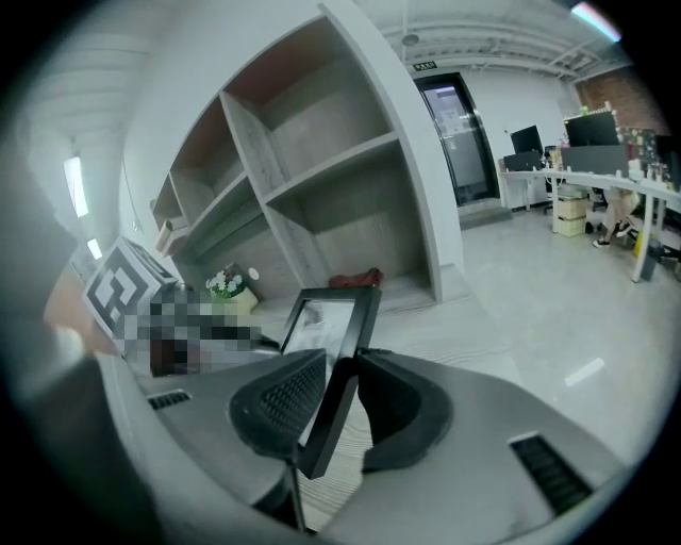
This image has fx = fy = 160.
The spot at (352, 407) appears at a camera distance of 15.2 cm.
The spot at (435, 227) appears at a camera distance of 33.0 cm.
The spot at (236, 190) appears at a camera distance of 29.3 cm.
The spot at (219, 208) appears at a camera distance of 33.9 cm.
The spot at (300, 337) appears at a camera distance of 15.3 cm.
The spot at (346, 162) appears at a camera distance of 22.3 cm.
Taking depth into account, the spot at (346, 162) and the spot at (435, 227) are 24.5 cm apart.
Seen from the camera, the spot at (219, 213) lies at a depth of 37.7 cm.
